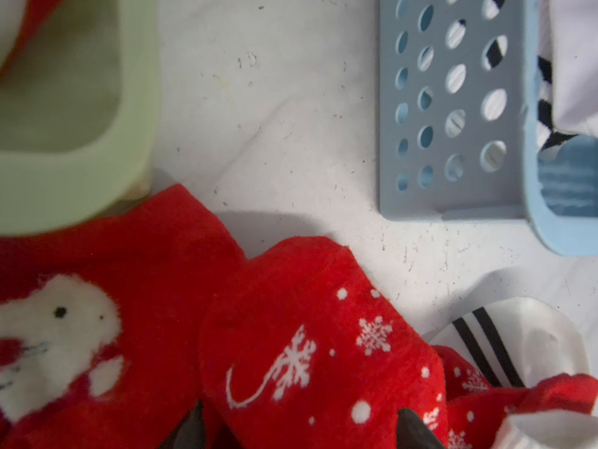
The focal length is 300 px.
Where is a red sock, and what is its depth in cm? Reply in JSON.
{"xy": [300, 354], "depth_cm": 10.4}
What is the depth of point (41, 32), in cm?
10.7
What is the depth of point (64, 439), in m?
0.091
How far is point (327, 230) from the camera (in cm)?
15.3
